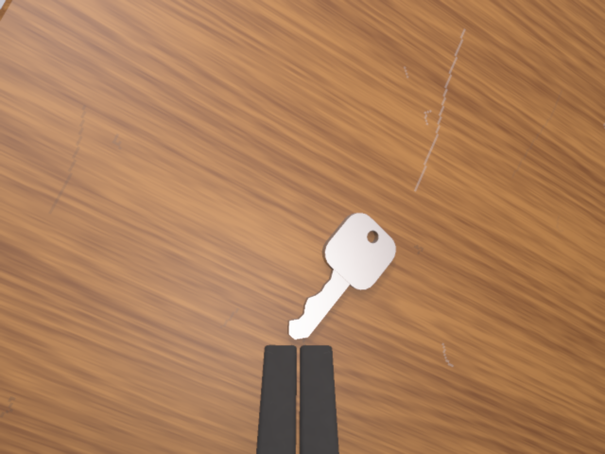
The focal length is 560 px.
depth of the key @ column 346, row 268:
0.170 meters.
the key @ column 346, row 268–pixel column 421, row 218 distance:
0.031 meters.
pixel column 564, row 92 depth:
0.199 meters.
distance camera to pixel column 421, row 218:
0.182 meters.
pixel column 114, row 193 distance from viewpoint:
0.153 meters.
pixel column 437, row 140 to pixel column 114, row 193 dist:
0.101 meters.
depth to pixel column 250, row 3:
0.164 meters.
